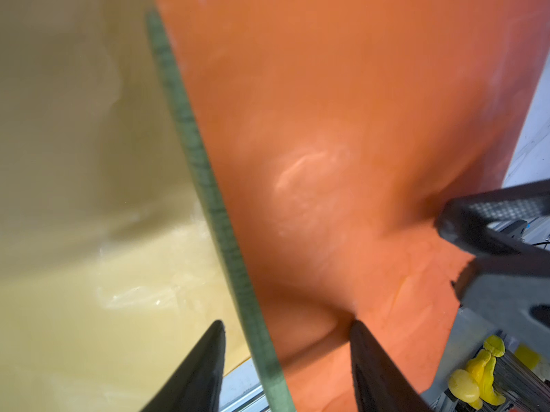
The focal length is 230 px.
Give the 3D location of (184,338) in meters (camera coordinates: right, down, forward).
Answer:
(-0.060, 0.083, 0.160)

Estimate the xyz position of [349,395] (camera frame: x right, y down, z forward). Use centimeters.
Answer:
(3.6, 8.5, 10.9)

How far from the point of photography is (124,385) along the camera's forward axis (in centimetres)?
15.4

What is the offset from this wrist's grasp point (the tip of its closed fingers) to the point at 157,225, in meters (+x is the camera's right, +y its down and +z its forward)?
(-0.067, -0.040, 0.029)

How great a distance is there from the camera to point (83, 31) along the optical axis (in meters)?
0.09

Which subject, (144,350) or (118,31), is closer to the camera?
(118,31)

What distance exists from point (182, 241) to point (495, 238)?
0.471ft

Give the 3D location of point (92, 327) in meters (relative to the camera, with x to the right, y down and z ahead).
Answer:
(-0.097, 0.061, 0.131)

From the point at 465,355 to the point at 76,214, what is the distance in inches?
30.94

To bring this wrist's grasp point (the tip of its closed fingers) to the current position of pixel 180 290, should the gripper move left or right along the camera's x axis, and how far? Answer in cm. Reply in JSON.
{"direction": "left", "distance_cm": 6.3}

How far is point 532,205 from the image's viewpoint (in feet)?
0.23

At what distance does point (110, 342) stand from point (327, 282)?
0.442 ft

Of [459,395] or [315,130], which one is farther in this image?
[459,395]

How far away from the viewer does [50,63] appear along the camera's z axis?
8.7cm

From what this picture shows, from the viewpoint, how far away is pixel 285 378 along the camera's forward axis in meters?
0.09

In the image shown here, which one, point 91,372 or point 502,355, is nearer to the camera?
point 91,372

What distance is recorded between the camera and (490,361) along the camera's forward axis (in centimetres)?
53.9

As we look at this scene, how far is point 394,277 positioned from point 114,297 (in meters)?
0.14

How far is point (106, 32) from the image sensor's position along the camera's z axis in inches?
3.50

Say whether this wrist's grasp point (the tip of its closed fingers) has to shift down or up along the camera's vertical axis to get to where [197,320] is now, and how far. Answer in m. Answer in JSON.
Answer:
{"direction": "down", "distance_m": 0.021}

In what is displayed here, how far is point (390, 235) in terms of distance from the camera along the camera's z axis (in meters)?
0.08

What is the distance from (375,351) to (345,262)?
2.8cm

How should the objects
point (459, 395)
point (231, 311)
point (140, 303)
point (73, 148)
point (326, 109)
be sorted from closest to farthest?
1. point (326, 109)
2. point (73, 148)
3. point (140, 303)
4. point (231, 311)
5. point (459, 395)

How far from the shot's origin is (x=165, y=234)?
128 millimetres

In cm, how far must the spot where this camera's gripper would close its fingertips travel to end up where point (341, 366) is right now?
2.6

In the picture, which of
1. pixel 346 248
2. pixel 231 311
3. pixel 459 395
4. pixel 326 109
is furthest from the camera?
pixel 459 395
